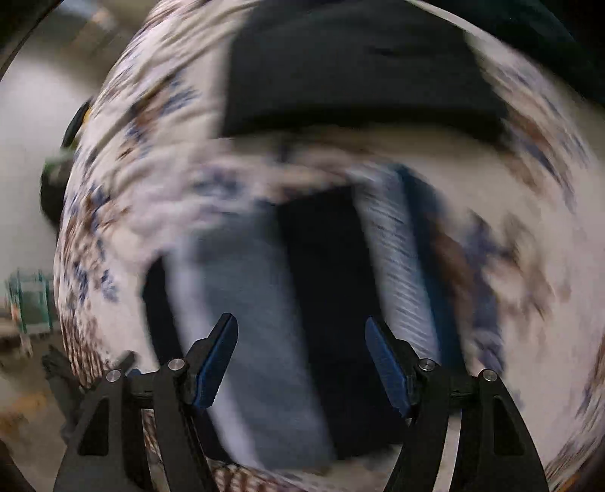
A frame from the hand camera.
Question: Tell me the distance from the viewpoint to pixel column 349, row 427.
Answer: ~15.7 cm.

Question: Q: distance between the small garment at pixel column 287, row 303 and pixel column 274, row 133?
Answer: ~17.3 cm.

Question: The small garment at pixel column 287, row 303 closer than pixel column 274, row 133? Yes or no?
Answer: Yes.

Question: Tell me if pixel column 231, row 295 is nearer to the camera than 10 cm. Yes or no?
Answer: No.

